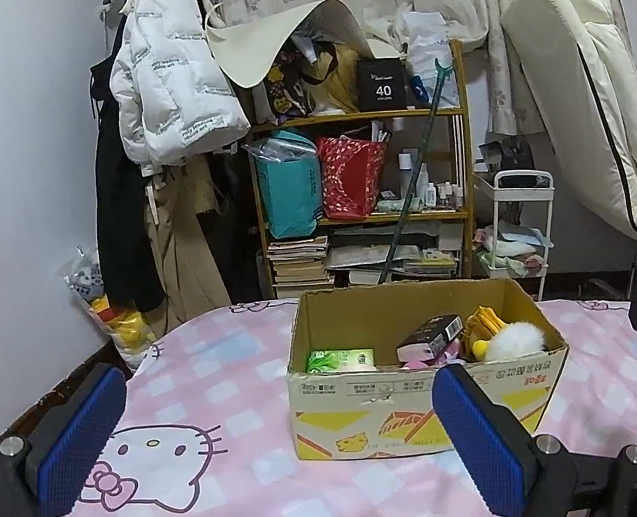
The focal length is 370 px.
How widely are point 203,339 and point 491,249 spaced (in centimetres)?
86.2

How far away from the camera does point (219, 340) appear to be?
53.8 cm

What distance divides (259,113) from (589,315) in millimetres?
1026

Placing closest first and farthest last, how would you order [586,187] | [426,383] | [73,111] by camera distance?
[426,383], [586,187], [73,111]

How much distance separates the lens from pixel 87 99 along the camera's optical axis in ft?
3.413

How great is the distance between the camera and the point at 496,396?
269 mm

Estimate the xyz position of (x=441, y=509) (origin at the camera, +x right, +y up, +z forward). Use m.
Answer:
(0.110, -0.207, 0.241)

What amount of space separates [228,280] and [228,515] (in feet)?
3.341

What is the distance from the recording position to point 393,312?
401mm

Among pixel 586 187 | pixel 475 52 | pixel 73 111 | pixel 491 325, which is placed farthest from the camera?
pixel 475 52

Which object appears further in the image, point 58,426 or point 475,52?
point 475,52

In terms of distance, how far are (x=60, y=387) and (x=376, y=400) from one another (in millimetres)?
1173

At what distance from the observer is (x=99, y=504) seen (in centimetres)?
24.5

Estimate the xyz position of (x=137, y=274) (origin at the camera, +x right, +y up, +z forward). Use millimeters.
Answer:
(-548, -47, 1012)

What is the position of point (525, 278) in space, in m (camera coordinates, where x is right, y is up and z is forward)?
(0.674, -0.063, 1.045)

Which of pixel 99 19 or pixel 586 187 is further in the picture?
pixel 99 19

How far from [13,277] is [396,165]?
129.1 cm

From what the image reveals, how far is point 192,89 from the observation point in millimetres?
768

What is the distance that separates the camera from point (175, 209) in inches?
42.27

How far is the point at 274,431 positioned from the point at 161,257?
2.912 ft

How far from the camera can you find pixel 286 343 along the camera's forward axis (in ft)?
1.656

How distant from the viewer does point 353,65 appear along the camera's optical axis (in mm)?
1023

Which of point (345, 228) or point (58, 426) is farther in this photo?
point (345, 228)
